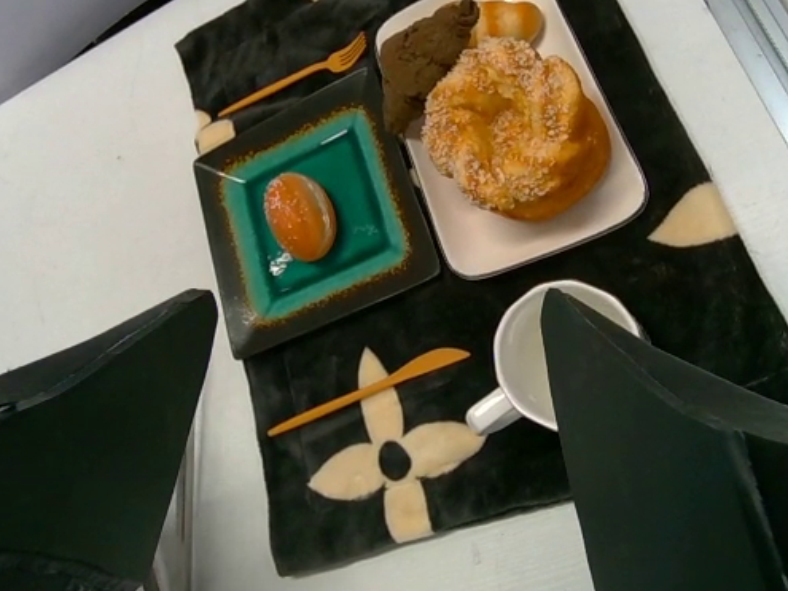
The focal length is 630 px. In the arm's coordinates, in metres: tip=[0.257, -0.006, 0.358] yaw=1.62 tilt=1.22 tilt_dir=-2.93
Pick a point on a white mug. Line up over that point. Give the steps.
White mug: pixel (521, 368)
Going straight down, the gripper lands at: (576, 386)
Offset right in the picture ≈ -0.020 m
Offset up in the picture ≈ 0.006 m
Picture right, in the arm's axes = (cos(yaw), sin(yaw)) = (cos(1.62), sin(1.62)) = (-0.049, 0.999)
Picture up, in the arm's axes = (-sin(yaw), cos(yaw)) = (-0.999, -0.049)
Move = offset right × picture right + offset up × picture up = -0.020 × (-0.049, 0.999) + 0.006 × (-0.999, -0.049) = (-0.005, -0.020) m
Target = tip + move = (0.257, -0.006) + (-0.005, -0.020) = (0.252, -0.026) m
Length of the move = √((-0.005)² + (-0.020)²) = 0.021 m
Already lined up (within 0.02 m)? 0.021 ≥ 0.02, so no
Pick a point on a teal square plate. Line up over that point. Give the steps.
Teal square plate: pixel (330, 137)
Going straight down, the gripper lands at: (576, 386)
Offset right in the picture ≈ -0.204 m
Offset up in the picture ≈ 0.225 m
Picture right, in the arm's axes = (cos(yaw), sin(yaw)) = (cos(1.62), sin(1.62)) = (-0.049, 0.999)
Picture up, in the arm's axes = (-sin(yaw), cos(yaw)) = (-0.999, -0.049)
Move = offset right × picture right + offset up × picture up = -0.204 × (-0.049, 0.999) + 0.225 × (-0.999, -0.049) = (-0.215, -0.215) m
Target = tip + move = (0.257, -0.006) + (-0.215, -0.215) = (0.042, -0.221) m
Length of the move = √((-0.215)² + (-0.215)²) = 0.304 m
Already lined up (within 0.02 m)? 0.304 ≥ 0.02, so no
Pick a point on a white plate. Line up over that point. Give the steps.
White plate: pixel (483, 242)
Going straight down, the gripper lands at: (576, 386)
Offset right in the picture ≈ -0.063 m
Offset up in the picture ≈ 0.110 m
Picture right, in the arm's axes = (cos(yaw), sin(yaw)) = (cos(1.62), sin(1.62)) = (-0.049, 0.999)
Picture up, in the arm's axes = (-sin(yaw), cos(yaw)) = (-0.999, -0.049)
Move = offset right × picture right + offset up × picture up = -0.063 × (-0.049, 0.999) + 0.110 × (-0.999, -0.049) = (-0.107, -0.068) m
Target = tip + move = (0.257, -0.006) + (-0.107, -0.068) = (0.150, -0.074) m
Length of the move = √((-0.107)² + (-0.068)²) = 0.127 m
Already lined up (within 0.02 m)? 0.127 ≥ 0.02, so no
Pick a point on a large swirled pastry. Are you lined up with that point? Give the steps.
Large swirled pastry: pixel (514, 131)
Going straight down, the gripper lands at: (576, 386)
Offset right in the picture ≈ -0.020 m
Offset up in the picture ≈ 0.168 m
Picture right, in the arm's axes = (cos(yaw), sin(yaw)) = (cos(1.62), sin(1.62)) = (-0.049, 0.999)
Picture up, in the arm's axes = (-sin(yaw), cos(yaw)) = (-0.999, -0.049)
Move = offset right × picture right + offset up × picture up = -0.020 × (-0.049, 0.999) + 0.168 × (-0.999, -0.049) = (-0.167, -0.028) m
Target = tip + move = (0.257, -0.006) + (-0.167, -0.028) = (0.090, -0.034) m
Length of the move = √((-0.167)² + (-0.028)²) = 0.169 m
Lined up (within 0.02 m)? 0.169 ≥ 0.02, so no
